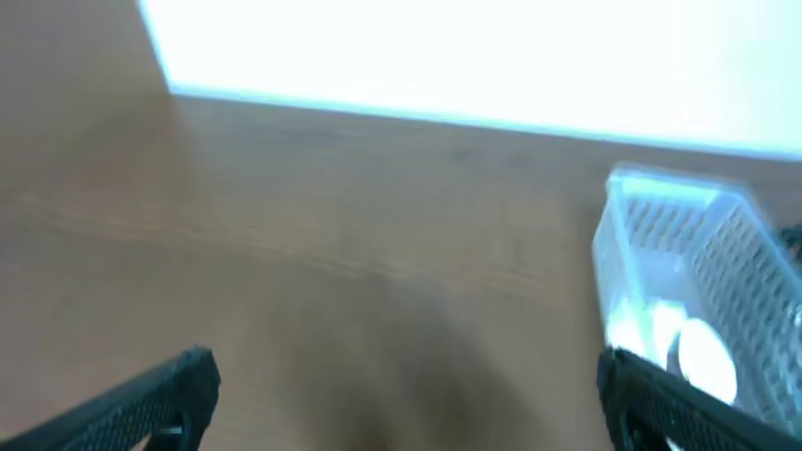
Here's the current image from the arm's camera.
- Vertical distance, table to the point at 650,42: 13.4 centimetres
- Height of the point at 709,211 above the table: 6.1 centimetres
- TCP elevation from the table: 22.8 centimetres
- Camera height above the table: 31.8 centimetres
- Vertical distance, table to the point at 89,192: 0.0 centimetres
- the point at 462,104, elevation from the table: 1.6 centimetres
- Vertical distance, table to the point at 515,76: 7.0 centimetres
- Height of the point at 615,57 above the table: 11.0 centimetres
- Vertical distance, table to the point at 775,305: 5.9 centimetres
